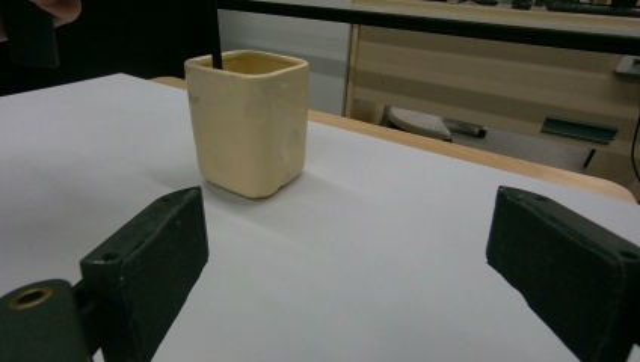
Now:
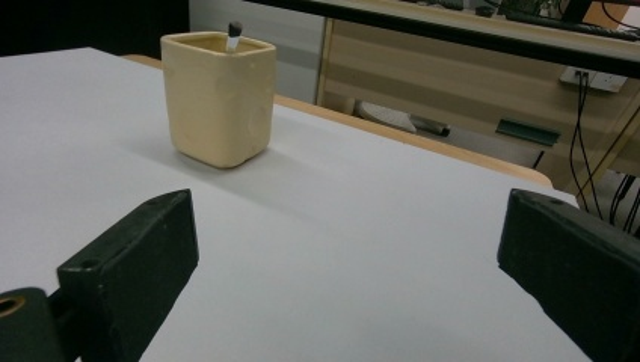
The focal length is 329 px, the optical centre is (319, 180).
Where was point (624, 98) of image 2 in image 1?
out of view
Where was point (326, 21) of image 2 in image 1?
[352, 28]
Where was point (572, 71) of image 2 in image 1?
[630, 61]
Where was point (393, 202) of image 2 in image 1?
[449, 231]
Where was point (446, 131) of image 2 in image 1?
[482, 133]
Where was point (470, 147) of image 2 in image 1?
[509, 148]
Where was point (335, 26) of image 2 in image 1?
[362, 32]
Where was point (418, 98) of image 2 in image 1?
[453, 101]
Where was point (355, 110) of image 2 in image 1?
[384, 116]
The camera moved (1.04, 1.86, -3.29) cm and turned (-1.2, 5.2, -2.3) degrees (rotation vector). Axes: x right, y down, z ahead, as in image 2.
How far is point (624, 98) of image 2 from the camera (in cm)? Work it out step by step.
Match in image 1: out of view, so can't triangulate
Estimated depth: about 110.9 cm
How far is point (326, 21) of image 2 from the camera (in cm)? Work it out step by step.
Match in image 1: (352, 28)
Lens distortion: small
Without the rotation = (352, 28) rotated by (1.2, -5.2, 2.3) degrees = (328, 21)
Shift in x = 328 - 326 = 2 px, too small to triangulate
Estimated depth: about 142.4 cm
